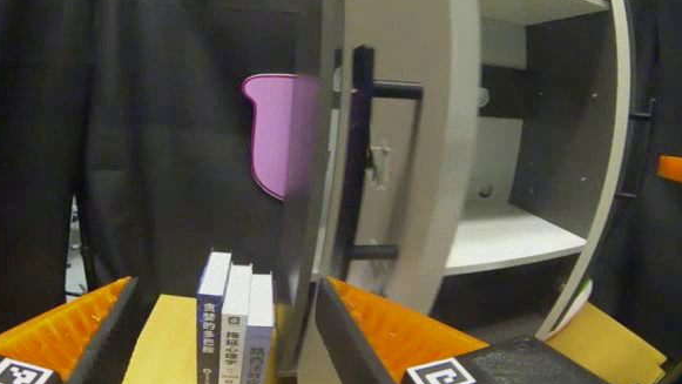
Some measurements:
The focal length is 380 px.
Q: Camera-to-cabinet shelf located at 514,235 range (inches)? Roughly is fine.
A: 24 in
Q: Of point 72,39 and point 107,136, which lies nearer to the camera?
A: point 72,39
Q: How far do you reckon the cabinet shelf located at 514,235 is from point 78,14 (inches)? Roughly is fine.
A: 34 in
Q: How far from the camera would you say point 78,14 is (inches)? Roughly is fine.
A: 17 in
Q: For this image, determine the depth of point 267,157. In inches, please. Roughly is fine.
A: 28 in
